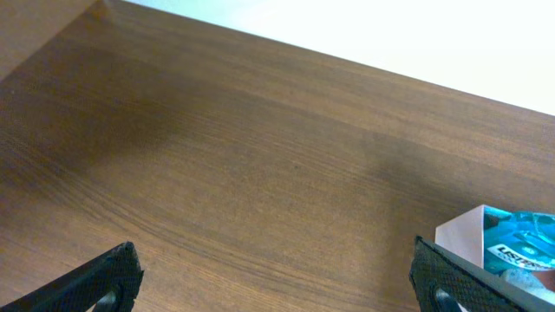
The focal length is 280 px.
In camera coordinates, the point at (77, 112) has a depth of 454 millimeters.
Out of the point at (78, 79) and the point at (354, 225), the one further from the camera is the point at (78, 79).
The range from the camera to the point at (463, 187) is 412 millimeters.
